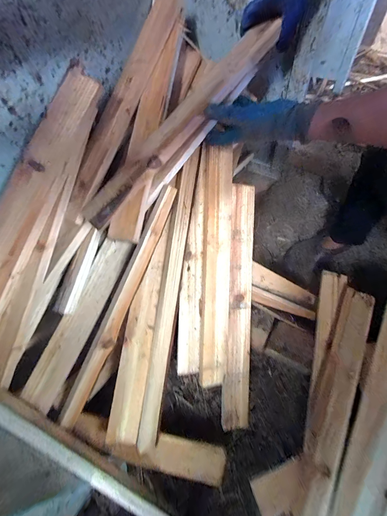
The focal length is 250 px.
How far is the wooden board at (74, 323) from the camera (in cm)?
43.5
